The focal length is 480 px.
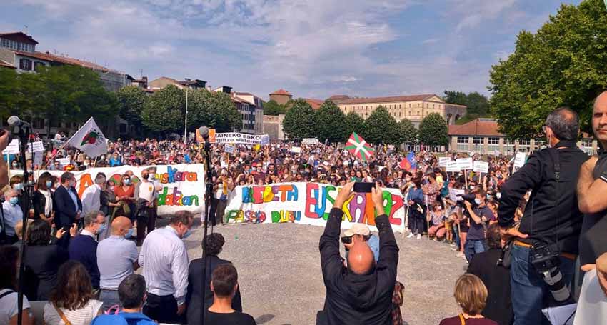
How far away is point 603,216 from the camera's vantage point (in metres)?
2.45

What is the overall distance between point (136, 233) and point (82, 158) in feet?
30.4

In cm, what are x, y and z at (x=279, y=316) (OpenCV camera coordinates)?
(-35, 228, 708)

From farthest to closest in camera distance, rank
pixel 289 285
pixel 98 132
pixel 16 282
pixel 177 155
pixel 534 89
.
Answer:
pixel 534 89 > pixel 177 155 > pixel 98 132 > pixel 289 285 > pixel 16 282

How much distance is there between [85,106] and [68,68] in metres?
5.46

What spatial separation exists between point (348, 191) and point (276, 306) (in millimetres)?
4596

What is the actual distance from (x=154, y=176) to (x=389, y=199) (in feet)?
22.5

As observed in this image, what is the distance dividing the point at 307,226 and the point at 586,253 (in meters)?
12.4

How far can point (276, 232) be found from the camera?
13.8m

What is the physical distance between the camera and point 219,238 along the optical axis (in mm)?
5055

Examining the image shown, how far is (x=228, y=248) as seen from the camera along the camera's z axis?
38.0 feet

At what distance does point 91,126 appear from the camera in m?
13.4

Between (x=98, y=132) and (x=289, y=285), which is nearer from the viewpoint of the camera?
(x=289, y=285)

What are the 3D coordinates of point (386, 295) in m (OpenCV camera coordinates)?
(0.54, 0.86, 3.12)

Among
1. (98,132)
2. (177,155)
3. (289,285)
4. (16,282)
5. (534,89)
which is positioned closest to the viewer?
(16,282)

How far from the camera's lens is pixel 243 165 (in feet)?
67.4

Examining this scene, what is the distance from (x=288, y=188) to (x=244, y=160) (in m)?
8.92

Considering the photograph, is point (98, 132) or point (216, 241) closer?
point (216, 241)

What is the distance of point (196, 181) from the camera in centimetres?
1548

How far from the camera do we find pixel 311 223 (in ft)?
49.6

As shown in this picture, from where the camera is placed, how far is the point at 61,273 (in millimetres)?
3961

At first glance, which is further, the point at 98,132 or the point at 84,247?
the point at 98,132

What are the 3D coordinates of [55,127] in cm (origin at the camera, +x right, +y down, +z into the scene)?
(-3613, -509, 6988)
